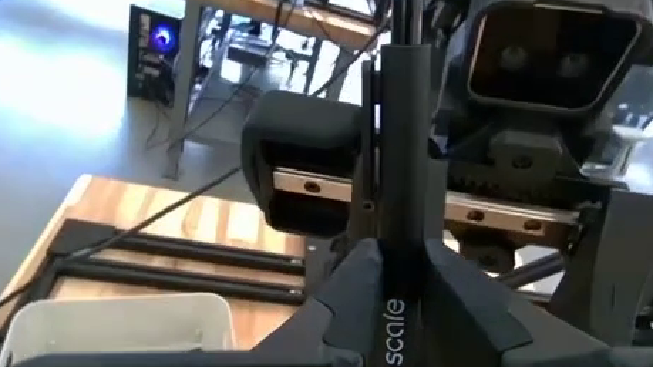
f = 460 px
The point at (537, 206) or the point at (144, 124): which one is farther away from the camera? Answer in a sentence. Of the pair the point at (537, 206) and the point at (144, 124), the one farther out is the point at (144, 124).
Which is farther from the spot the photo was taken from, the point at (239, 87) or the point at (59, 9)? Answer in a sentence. Of the point at (239, 87) and the point at (59, 9), the more remote from the camera is the point at (59, 9).
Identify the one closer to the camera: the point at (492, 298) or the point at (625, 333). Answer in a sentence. Measured from the camera, the closer of the point at (492, 298) and the point at (625, 333) is the point at (492, 298).
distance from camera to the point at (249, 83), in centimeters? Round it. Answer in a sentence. The distance between the lens and the point at (249, 83) is 246 centimeters.
